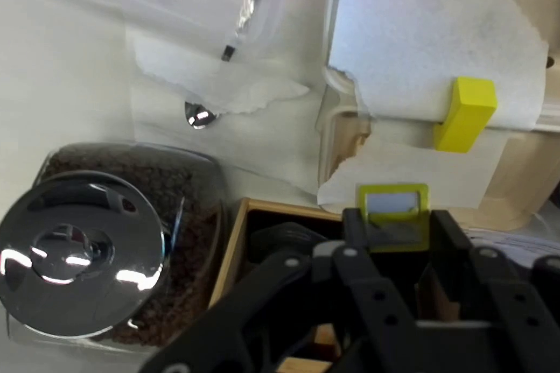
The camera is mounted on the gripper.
How long is the square yellow block at its longest point?
0.064 meters.

Is the square yellow block's width under 0.016 meters?
No.

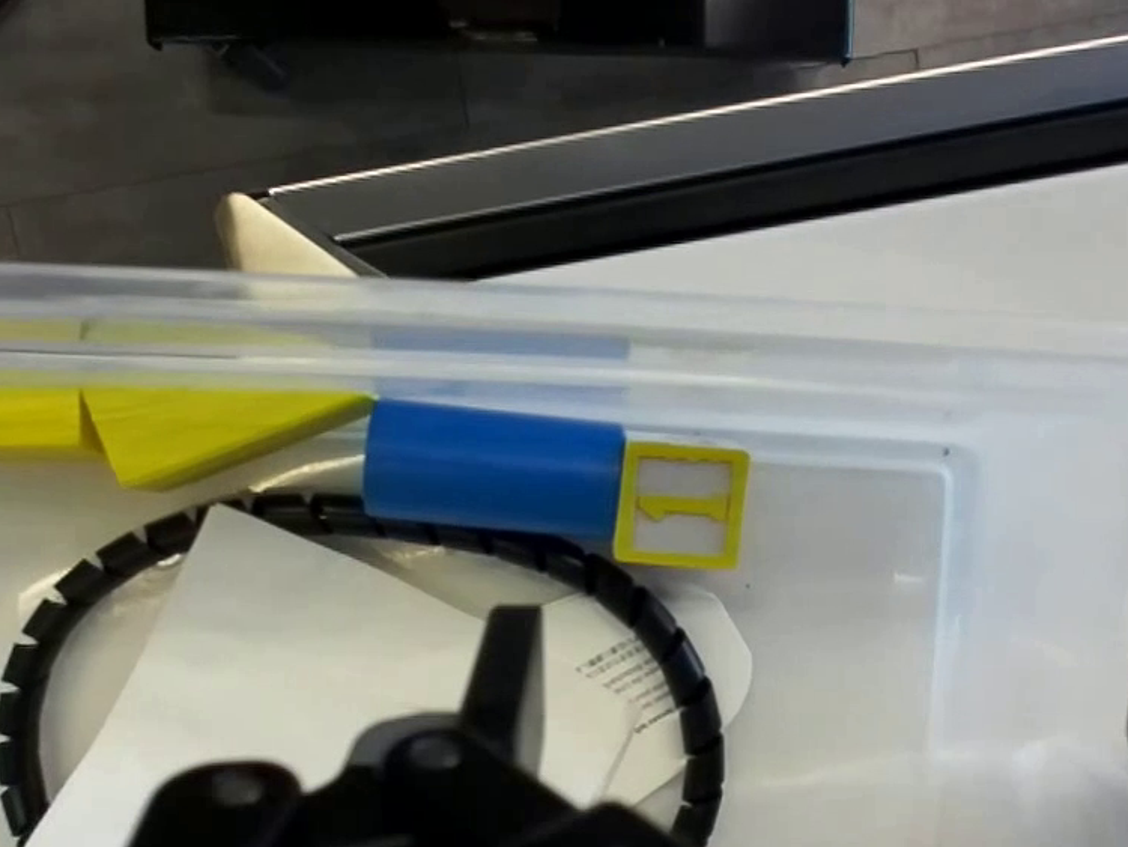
How long is the blue cylinder at its longest point?
0.059 meters.

Is the blue cylinder's width under 0.05 meters?
Yes.

